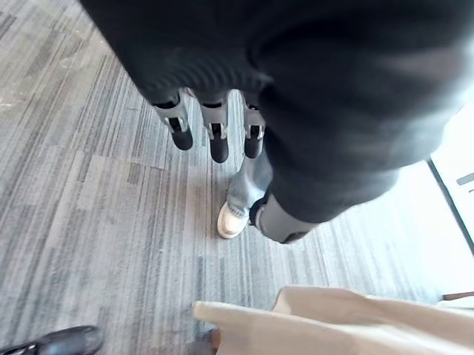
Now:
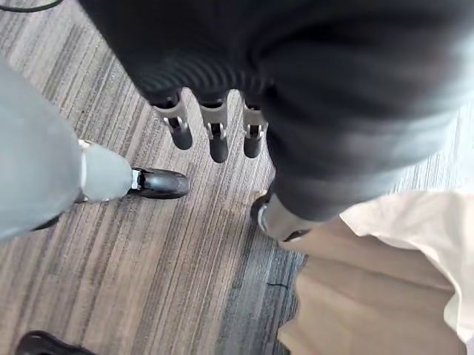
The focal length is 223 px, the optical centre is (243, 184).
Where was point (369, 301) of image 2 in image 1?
out of view
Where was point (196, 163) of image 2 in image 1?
[110, 305]
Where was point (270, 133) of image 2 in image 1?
on the gripper
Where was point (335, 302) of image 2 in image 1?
out of view
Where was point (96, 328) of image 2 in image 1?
out of view
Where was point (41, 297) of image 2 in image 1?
out of view
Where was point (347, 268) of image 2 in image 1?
out of view
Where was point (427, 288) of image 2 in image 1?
out of view
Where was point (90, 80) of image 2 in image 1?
out of view
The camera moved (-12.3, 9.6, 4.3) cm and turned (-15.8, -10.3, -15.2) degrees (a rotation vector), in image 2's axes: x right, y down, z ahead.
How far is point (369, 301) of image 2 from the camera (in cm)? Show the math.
Match in image 1: out of view, so can't triangulate
Estimated depth ≈ 31.1 cm
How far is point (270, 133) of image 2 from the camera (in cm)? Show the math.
Match in image 1: it moves with the camera, so can't triangulate
Estimated depth ≈ 6.6 cm
